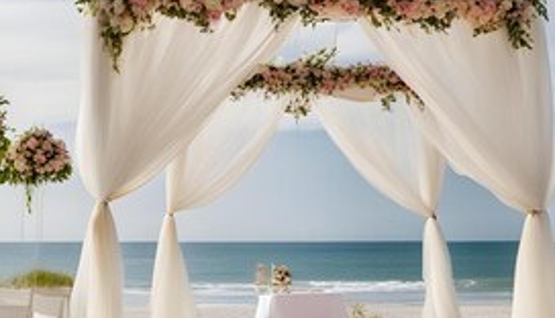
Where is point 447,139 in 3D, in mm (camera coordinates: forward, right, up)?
(9498, 1595, 182)

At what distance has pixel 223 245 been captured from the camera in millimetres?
58698

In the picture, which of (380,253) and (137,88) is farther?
(380,253)

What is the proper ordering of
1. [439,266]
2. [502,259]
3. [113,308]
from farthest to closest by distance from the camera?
[502,259], [439,266], [113,308]

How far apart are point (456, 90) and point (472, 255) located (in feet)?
136

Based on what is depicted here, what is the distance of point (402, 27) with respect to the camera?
8471mm

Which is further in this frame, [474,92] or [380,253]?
[380,253]

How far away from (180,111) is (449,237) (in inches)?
1870

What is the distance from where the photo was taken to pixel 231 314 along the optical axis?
19.0 meters

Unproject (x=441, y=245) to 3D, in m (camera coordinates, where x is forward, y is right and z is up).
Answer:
(11.90, 1.93, -1.02)

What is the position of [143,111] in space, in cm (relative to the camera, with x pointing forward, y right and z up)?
(800, -104, 37)

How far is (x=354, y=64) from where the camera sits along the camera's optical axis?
37.4 feet

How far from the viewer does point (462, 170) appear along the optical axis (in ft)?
30.6

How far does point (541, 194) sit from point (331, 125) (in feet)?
12.2

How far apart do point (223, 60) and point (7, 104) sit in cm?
240

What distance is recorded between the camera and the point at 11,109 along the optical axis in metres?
6.06

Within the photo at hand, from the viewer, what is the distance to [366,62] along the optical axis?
11349 millimetres

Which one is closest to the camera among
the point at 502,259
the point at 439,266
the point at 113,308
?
the point at 113,308

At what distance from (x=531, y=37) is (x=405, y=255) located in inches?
1620

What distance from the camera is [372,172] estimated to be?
11985mm

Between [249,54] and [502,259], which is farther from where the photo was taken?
[502,259]

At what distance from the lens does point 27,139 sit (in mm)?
8955

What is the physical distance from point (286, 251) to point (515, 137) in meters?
44.3
